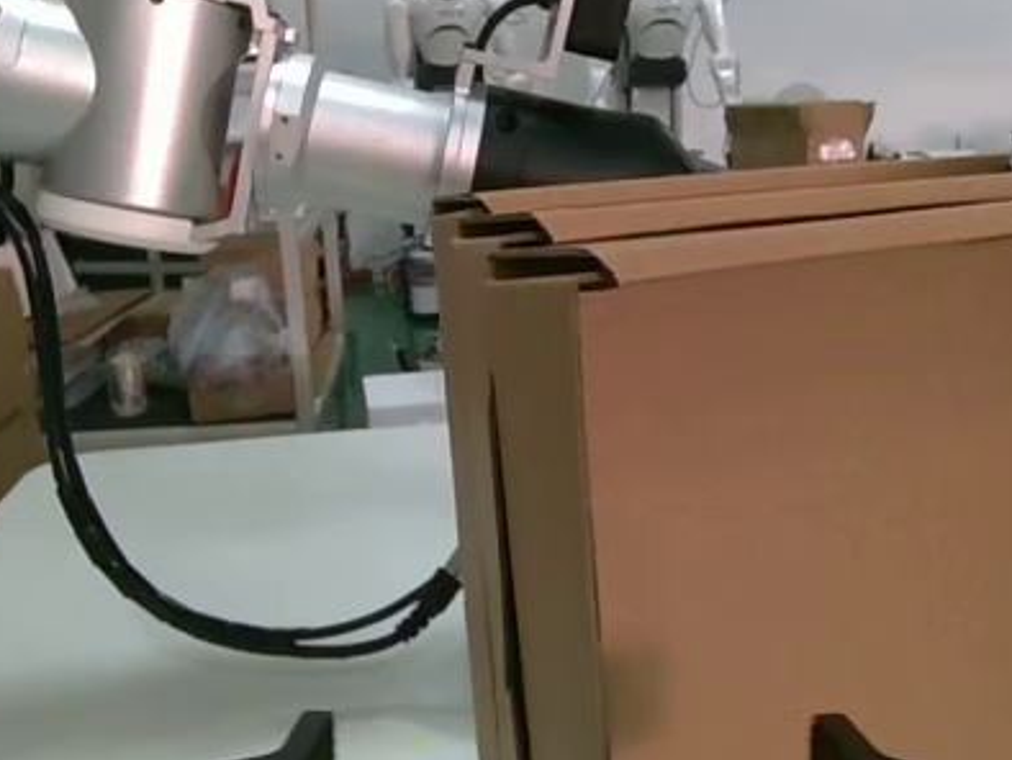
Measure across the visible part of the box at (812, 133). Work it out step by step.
True size ~ 37.5 cm
Endpoints: (731, 136), (867, 132)
Size in the image = sqrt((867 - 731)**2 + (136 - 132)**2) = 136 px
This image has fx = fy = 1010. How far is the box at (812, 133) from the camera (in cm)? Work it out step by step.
Depth = focal length * true size / size in the image = 1010 * 37.5 / 136 = 278.5 cm
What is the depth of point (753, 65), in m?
4.036
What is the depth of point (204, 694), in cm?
48.5
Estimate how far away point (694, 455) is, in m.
0.230
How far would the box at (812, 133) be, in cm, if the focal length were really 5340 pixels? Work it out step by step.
Depth = focal length * true size / size in the image = 5340 * 37.5 / 136 = 1472.4 cm
